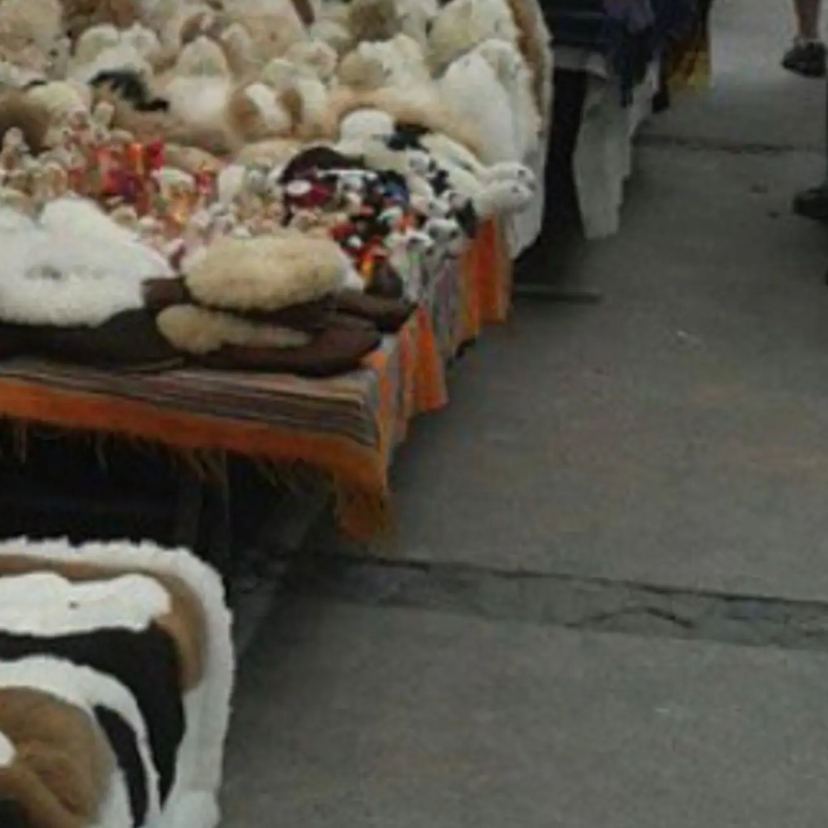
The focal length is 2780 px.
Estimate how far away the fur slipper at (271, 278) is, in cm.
392.8
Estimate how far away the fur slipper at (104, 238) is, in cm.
419.1
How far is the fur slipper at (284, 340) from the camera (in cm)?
390.4
